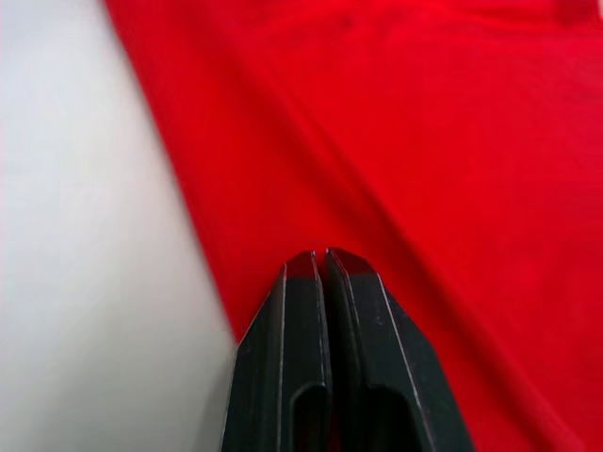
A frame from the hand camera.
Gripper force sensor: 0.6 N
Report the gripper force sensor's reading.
0.6 N
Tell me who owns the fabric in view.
Can't tell from the photo.
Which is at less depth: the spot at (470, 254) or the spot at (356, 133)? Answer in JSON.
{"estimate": "spot at (470, 254)"}
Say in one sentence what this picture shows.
The picture shows a dark gripper in front of red fabric on a white surface.
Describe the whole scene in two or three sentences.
A bright red piece of fabric with soft folds lies across a plain white surface, which shows on the left. The black jaws of a gripper reach in from the bottom of the view, close together. The fabric looks slightly blurry.
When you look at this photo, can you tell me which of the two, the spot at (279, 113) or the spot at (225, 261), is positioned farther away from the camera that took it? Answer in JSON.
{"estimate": "spot at (279, 113)"}
